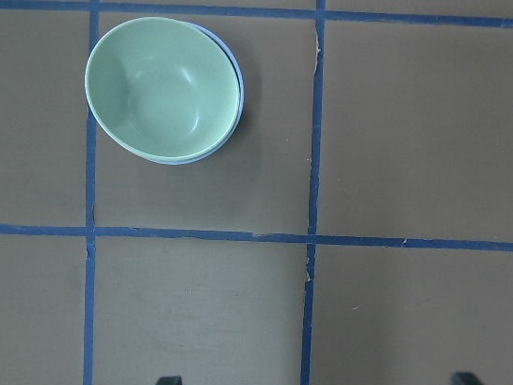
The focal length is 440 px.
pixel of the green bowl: [161, 88]
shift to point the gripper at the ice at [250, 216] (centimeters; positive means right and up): No ice in this image.
